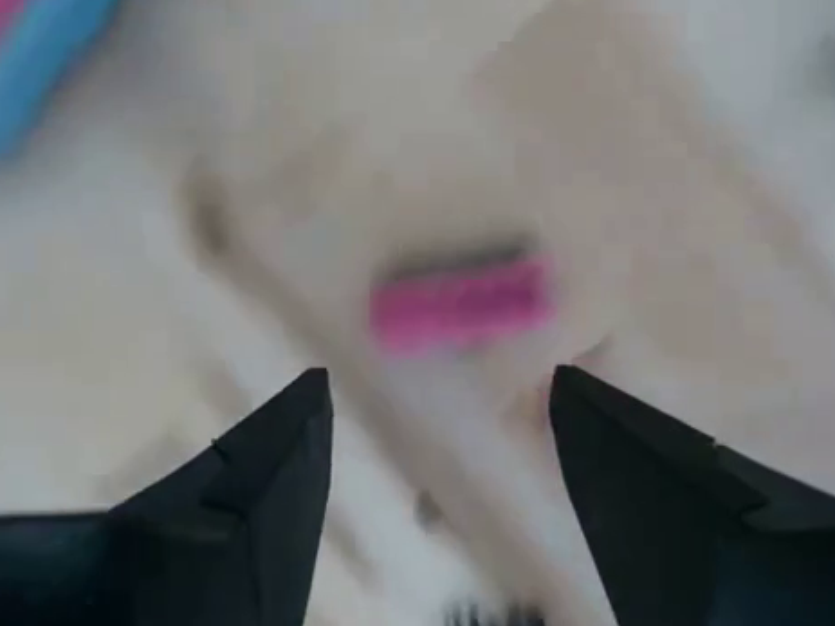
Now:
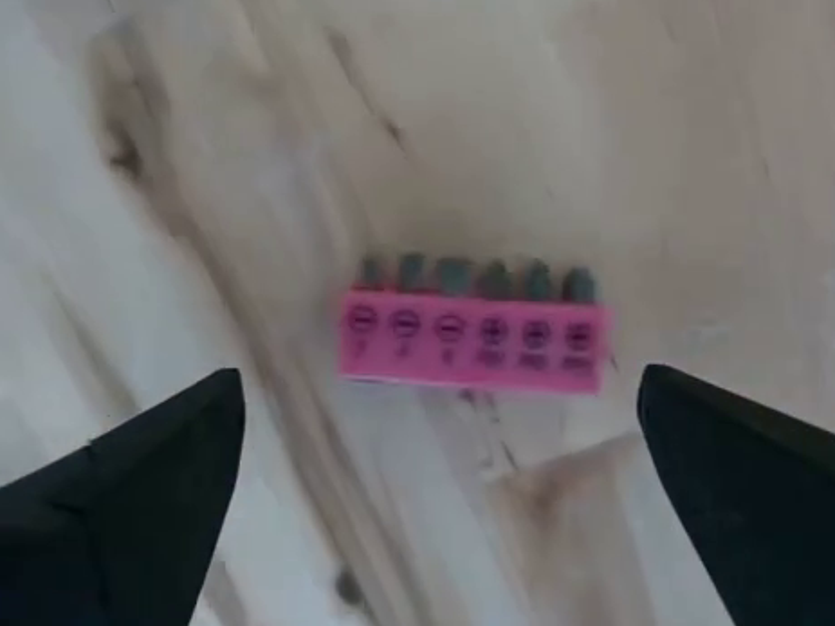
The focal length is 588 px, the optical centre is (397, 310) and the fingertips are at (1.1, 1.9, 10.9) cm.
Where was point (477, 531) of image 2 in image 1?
[510, 448]
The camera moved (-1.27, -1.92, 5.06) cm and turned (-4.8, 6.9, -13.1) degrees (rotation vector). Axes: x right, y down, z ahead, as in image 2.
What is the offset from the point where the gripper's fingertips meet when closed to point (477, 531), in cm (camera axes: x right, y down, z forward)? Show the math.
Same point in image 1: (510, 448)
Lens distortion: small
Corrected for the turn = (510, 448) rotated by (4.8, -6.9, 13.1) degrees = (410, 409)
Disparity in y = 409 - 531 = -122 px
Pixels from centre = 409 - 310 = 99 px
Depth = (focal length × move down - pixels from centre × move ahead) / disparity = (588 × (-1.92) - 99 × 5.06) / (-122) = (-1128.96 - 500.94) / (-122) = -1629.9 / (-122) = 13.4 cm
Right of the camera = (x - centre x) × depth / focal length = (477 - 397) × 13.4 / 588 = 1.8 cm
Down from the camera = (y - centre y) × depth / focal length = (531 - 310) × 13.4 / 588 = 5.0 cm
Offset = (right, down, depth) - fingertips = (1.8, 5.0, 13.4) - (1.1, 1.9, 10.9) = (0.7, 3.1, 2.5) cm
Between the fingers? no
